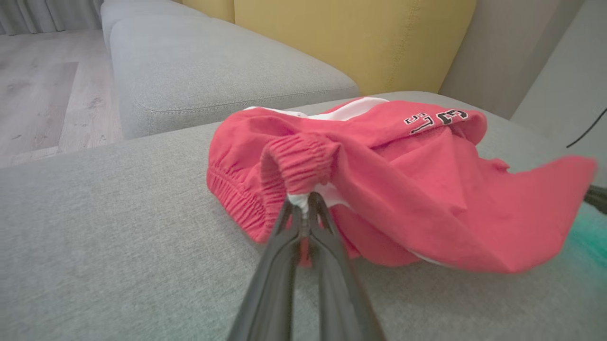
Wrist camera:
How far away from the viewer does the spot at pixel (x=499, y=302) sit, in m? That's 0.138 m.
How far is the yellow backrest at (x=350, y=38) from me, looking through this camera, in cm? About 66.8 cm from the camera.
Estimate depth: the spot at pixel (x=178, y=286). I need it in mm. It's about 124 mm away.
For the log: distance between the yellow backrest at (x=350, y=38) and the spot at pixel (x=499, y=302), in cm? 72.5 cm
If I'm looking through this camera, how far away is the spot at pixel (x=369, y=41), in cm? I'd estimate 62.3 cm.
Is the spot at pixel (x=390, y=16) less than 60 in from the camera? Yes.
